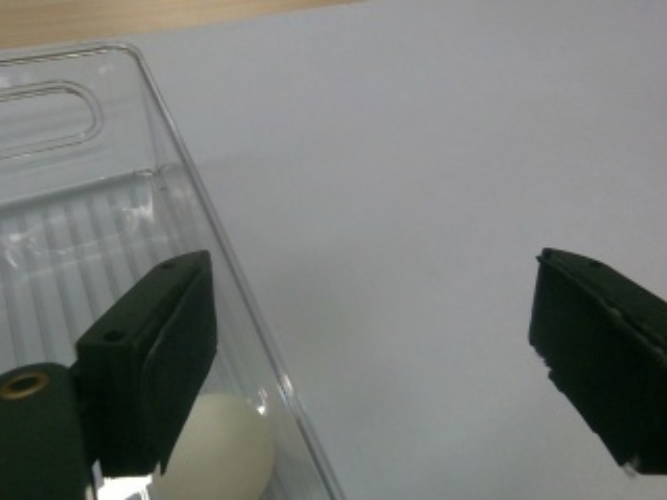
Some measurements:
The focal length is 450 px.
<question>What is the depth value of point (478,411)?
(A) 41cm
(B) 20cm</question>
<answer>B</answer>
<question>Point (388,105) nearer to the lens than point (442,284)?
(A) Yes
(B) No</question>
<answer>B</answer>
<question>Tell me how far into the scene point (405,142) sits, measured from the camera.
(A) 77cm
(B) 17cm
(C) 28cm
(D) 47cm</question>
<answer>C</answer>
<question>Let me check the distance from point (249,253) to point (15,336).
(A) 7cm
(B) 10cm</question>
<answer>B</answer>
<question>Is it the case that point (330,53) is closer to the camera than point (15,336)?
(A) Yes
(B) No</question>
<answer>B</answer>
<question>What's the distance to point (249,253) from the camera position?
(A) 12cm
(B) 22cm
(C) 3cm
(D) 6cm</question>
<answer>B</answer>
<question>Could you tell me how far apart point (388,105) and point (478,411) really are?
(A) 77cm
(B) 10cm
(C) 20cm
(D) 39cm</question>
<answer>C</answer>
